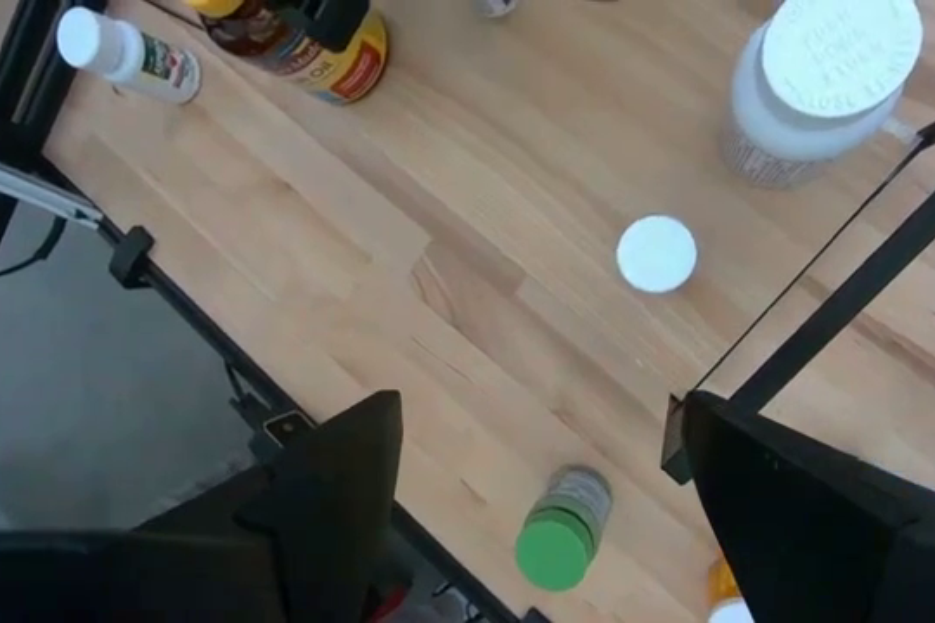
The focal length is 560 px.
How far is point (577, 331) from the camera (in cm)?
41.7
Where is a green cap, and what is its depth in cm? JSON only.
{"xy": [556, 539], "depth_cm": 33.2}
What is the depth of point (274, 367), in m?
0.51
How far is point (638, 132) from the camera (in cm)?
35.0
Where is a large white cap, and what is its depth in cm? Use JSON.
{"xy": [90, 37], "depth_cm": 42.1}
